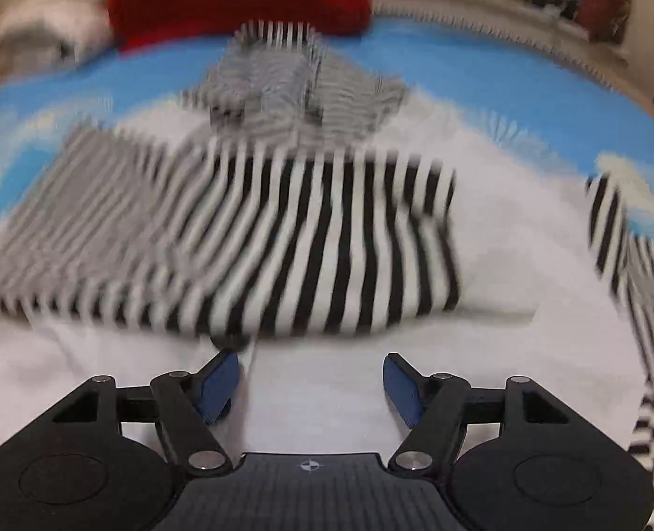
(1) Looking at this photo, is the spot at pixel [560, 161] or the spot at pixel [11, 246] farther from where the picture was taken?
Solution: The spot at pixel [560, 161].
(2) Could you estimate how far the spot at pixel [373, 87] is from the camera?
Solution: I'd estimate 0.411 m.
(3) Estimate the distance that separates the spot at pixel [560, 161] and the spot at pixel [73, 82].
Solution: It comes to 1.026 m.
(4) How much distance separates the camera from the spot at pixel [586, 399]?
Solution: The spot at pixel [586, 399] sits about 0.154 m away.
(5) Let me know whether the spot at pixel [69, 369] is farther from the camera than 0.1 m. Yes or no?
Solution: Yes
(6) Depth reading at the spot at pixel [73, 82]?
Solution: It's roughly 0.627 m from the lens.
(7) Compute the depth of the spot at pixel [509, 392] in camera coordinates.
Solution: Approximately 0.080 m.
